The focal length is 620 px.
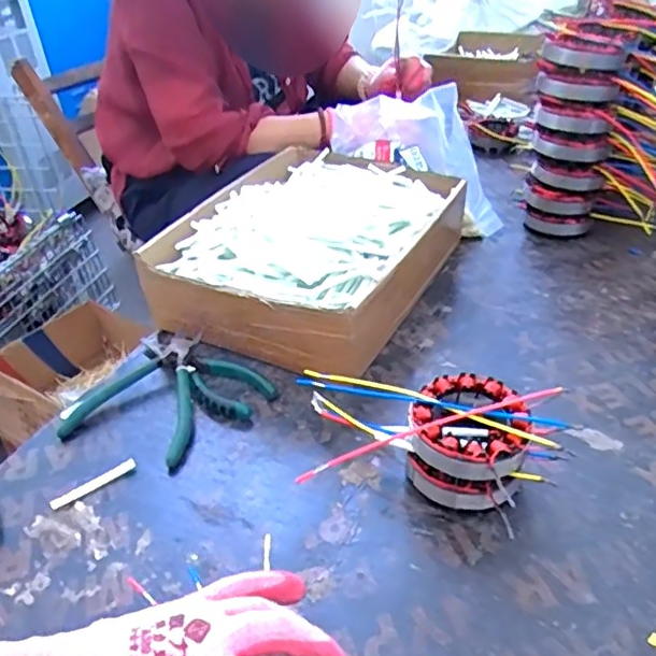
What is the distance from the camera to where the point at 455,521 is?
44.8 centimetres

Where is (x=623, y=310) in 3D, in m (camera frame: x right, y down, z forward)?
(0.312, -0.019, 0.654)

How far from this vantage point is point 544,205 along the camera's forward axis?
76.4 cm

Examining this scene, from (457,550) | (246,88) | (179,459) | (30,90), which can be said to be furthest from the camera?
(30,90)

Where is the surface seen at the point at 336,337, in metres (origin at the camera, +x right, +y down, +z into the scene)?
(0.007, 0.008, 0.536)

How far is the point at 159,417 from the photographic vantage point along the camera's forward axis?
53.7 cm

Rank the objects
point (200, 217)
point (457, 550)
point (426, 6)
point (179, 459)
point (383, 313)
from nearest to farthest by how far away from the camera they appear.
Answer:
1. point (457, 550)
2. point (179, 459)
3. point (383, 313)
4. point (200, 217)
5. point (426, 6)

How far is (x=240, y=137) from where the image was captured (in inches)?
35.37

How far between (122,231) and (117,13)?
0.416 metres

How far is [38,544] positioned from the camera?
0.447 metres

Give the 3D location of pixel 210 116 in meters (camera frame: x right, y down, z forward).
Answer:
(-0.170, -0.305, 0.893)

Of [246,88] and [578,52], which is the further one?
[246,88]

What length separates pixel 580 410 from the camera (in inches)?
21.17

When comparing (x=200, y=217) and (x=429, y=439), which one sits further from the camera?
(x=200, y=217)

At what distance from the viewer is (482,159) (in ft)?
3.234

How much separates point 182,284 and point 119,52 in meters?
0.554

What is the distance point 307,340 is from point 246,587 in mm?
243

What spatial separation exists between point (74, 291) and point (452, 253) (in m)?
0.964

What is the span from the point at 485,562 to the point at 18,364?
3.273ft

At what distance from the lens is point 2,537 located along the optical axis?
0.454 m

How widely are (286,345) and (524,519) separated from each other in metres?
0.250

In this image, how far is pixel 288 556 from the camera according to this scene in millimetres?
434

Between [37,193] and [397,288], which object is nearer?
[397,288]
